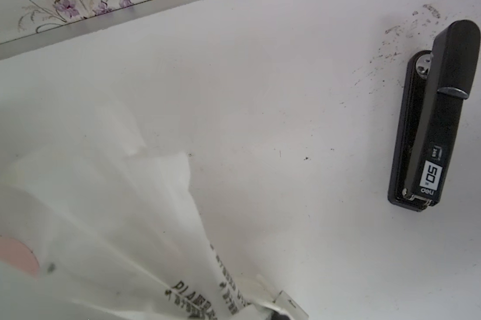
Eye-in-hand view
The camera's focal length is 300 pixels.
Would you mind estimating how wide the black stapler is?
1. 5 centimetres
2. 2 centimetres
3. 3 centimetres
1. 5 centimetres
